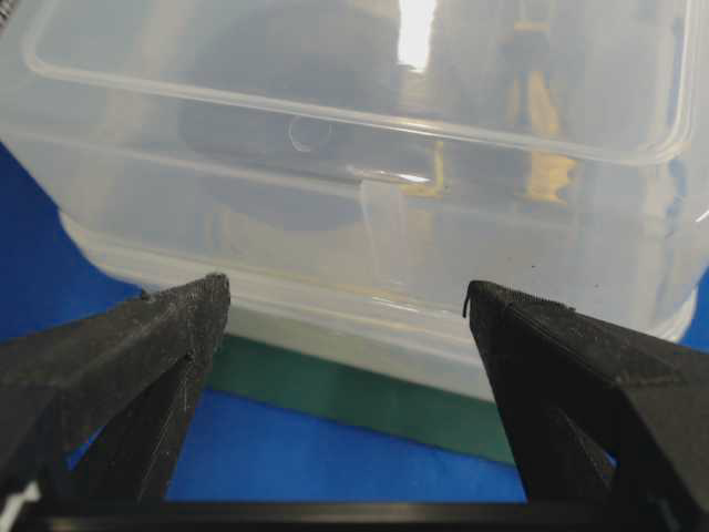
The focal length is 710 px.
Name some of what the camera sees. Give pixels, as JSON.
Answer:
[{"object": "box wall", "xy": [365, 222]}]

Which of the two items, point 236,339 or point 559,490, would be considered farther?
point 236,339

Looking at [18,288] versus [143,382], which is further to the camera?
[18,288]

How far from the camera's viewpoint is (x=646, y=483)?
87 millimetres

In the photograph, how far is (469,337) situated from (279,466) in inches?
3.86

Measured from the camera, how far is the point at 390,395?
27.3cm

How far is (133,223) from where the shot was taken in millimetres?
241

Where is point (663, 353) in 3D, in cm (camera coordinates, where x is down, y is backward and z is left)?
(1.4, -10.4, -4.8)

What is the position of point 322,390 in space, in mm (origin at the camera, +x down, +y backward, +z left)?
(50, -275, 7)

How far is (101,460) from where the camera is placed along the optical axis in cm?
12.7

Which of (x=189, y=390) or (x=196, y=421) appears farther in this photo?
(x=196, y=421)

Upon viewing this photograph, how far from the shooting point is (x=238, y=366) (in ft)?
0.918

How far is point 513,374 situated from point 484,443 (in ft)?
0.443

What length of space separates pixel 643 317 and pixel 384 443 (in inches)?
4.13

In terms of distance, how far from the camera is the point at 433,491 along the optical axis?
0.851 feet

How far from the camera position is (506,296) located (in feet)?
0.461

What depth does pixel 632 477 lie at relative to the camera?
89 millimetres
